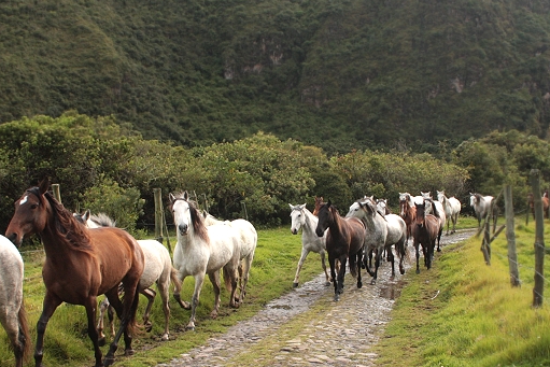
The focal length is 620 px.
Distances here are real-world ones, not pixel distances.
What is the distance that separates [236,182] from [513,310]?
25.1 m

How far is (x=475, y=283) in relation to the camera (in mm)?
12974

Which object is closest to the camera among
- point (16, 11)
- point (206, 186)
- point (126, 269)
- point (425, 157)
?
point (126, 269)

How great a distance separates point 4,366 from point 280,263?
13.0m

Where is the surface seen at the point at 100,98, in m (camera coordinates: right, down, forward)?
(-21.87, -10.58, 78.61)

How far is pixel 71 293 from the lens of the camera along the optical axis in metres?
8.04

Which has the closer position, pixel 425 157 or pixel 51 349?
pixel 51 349

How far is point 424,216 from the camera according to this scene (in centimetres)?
1963

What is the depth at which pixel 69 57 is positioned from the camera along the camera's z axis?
79.4m

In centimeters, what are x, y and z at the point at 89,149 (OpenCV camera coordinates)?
(-881, -161, 2971)

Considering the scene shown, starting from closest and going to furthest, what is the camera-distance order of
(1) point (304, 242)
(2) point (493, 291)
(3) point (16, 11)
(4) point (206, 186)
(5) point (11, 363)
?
(5) point (11, 363) < (2) point (493, 291) < (1) point (304, 242) < (4) point (206, 186) < (3) point (16, 11)

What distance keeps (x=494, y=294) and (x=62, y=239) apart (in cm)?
751

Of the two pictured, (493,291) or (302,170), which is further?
(302,170)

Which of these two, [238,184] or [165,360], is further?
[238,184]

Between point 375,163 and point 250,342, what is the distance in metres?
38.9

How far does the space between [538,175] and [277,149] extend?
115 ft

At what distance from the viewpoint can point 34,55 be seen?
74056mm

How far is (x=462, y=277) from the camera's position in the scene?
47.9ft

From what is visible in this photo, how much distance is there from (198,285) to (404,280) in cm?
841

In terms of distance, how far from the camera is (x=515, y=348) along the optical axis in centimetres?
757

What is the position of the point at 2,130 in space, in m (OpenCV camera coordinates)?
(-13.08, -2.50, 30.00)

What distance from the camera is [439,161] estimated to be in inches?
2446

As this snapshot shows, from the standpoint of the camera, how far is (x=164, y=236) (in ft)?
47.2
